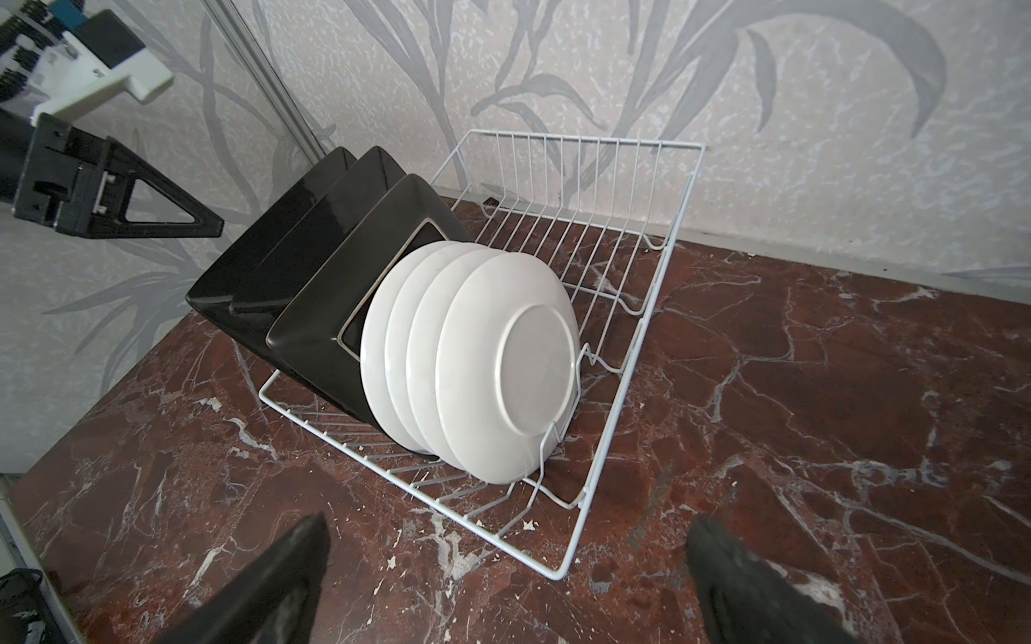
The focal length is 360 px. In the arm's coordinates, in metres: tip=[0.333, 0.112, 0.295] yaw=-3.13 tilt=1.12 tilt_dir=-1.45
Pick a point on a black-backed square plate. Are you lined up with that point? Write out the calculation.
Black-backed square plate: at (317, 331)
Where the gripper would land if it went straight down: (558, 578)
Offset right in the picture ≈ -0.167 m
Offset up in the picture ≈ 0.151 m
Picture right, in the arm's axes = (cos(yaw), sin(yaw)) = (cos(-3.13), sin(-3.13)) = (-1.000, -0.012)
Picture up, in the arm's axes = (-sin(yaw), cos(yaw)) = (0.012, -1.000)
Move = offset right × picture right + offset up × picture up = -0.167 × (-1.000, -0.012) + 0.151 × (0.012, -1.000) = (0.169, -0.149) m
Target = tip + move = (0.333, 0.112) + (0.169, -0.149) = (0.502, -0.037) m
Length of the move = √(0.169² + (-0.149)²) = 0.225 m
Lined up (within 0.02 m)? 0.225 ≥ 0.02, so no
